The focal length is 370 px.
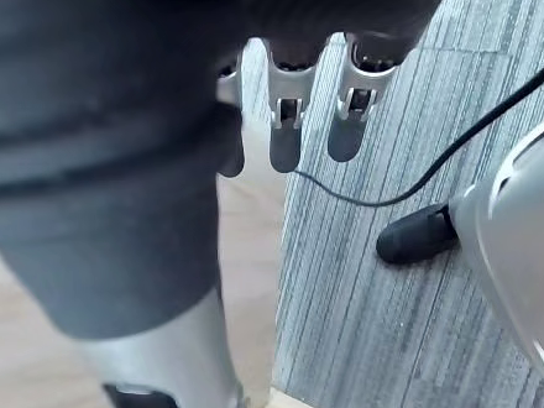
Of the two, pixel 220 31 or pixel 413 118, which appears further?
pixel 413 118

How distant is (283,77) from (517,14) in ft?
1.942

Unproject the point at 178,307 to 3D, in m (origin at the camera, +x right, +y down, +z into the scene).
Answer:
(-0.016, 0.017, 0.059)

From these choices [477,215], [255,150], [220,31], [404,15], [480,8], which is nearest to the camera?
[220,31]

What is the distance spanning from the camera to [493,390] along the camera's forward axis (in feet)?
1.760

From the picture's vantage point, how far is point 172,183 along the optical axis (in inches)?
2.09

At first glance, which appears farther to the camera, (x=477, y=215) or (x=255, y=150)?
(x=255, y=150)

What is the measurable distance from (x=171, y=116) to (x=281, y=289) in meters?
0.633

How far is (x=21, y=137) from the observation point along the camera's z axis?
0.148 feet

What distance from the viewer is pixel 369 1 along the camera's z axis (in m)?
0.074

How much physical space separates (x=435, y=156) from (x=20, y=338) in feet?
1.897

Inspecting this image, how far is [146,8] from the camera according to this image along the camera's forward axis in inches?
1.85

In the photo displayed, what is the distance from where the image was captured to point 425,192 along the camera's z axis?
0.598m

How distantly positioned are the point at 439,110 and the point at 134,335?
631 mm

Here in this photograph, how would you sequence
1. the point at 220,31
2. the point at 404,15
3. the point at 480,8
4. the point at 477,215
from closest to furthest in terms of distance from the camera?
the point at 220,31
the point at 404,15
the point at 477,215
the point at 480,8

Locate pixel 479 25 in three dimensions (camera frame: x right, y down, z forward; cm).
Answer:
(29.4, -25.2, 59.9)

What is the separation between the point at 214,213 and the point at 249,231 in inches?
17.41

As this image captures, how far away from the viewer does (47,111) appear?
4.5cm

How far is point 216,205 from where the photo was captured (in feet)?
0.213

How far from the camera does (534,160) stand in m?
0.172

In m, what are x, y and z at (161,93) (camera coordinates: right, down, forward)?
(-0.015, -0.014, 0.050)

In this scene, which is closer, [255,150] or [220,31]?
[220,31]

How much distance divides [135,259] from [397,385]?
25.00 inches
